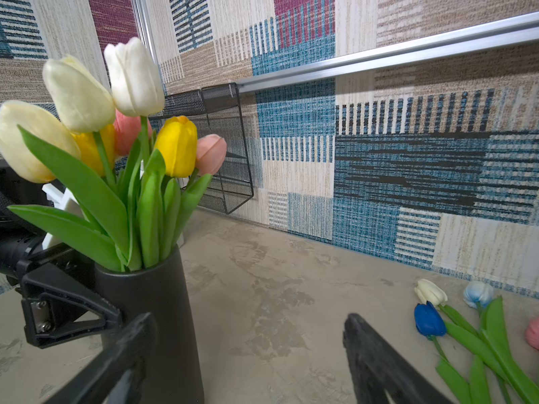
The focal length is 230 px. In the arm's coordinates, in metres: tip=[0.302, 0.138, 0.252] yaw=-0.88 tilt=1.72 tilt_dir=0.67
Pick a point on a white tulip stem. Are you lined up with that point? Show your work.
White tulip stem: at (109, 175)
Going straight down, the gripper lands: below the picture
Gap right in the picture ~ -0.094 m
Gap up in the picture ~ 0.089 m
Picture right, in the arm's axes = (cos(yaw), sin(yaw)) = (cos(-0.88), sin(-0.88)) = (0.637, -0.771)
Picture up, in the arm's axes = (-sin(yaw), cos(yaw)) = (0.771, 0.637)
Move = gap right * picture right + gap up * picture up = -0.094 * (0.637, -0.771) + 0.089 * (0.771, 0.637) = (0.009, 0.129) m
Target = tip + move = (0.302, 0.138) + (0.009, 0.129) = (0.311, 0.267) m
Distance to move = sqrt(0.009**2 + 0.129**2) = 0.129 m
Lined up (within 0.02 m)? 0.129 >= 0.02, so no
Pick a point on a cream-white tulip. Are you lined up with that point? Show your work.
Cream-white tulip: at (136, 85)
Going straight down, the gripper lands: below the picture
Gap right in the picture ~ -0.059 m
Gap up in the picture ~ 0.086 m
Picture right, in the arm's axes = (cos(yaw), sin(yaw)) = (cos(-0.88), sin(-0.88)) = (0.637, -0.771)
Picture up, in the arm's axes = (-sin(yaw), cos(yaw)) = (0.771, 0.637)
Move = gap right * picture right + gap up * picture up = -0.059 * (0.637, -0.771) + 0.086 * (0.771, 0.637) = (0.029, 0.100) m
Target = tip + move = (0.302, 0.138) + (0.029, 0.100) = (0.331, 0.238) m
Distance to move = sqrt(0.029**2 + 0.100**2) = 0.104 m
Lined up (within 0.02 m)? 0.104 >= 0.02, so no
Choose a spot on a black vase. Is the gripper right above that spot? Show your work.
Black vase: at (152, 289)
Going straight down, the gripper lands: below the picture
Gap right in the picture ~ -0.082 m
Gap up in the picture ~ 0.083 m
Picture right, in the arm's axes = (cos(yaw), sin(yaw)) = (cos(-0.88), sin(-0.88)) = (0.637, -0.771)
Picture up, in the arm's axes = (-sin(yaw), cos(yaw)) = (0.771, 0.637)
Move = gap right * picture right + gap up * picture up = -0.082 * (0.637, -0.771) + 0.083 * (0.771, 0.637) = (0.012, 0.116) m
Target = tip + move = (0.302, 0.138) + (0.012, 0.116) = (0.314, 0.254) m
Distance to move = sqrt(0.012**2 + 0.116**2) = 0.117 m
Lined up (within 0.02 m)? 0.117 >= 0.02, so no
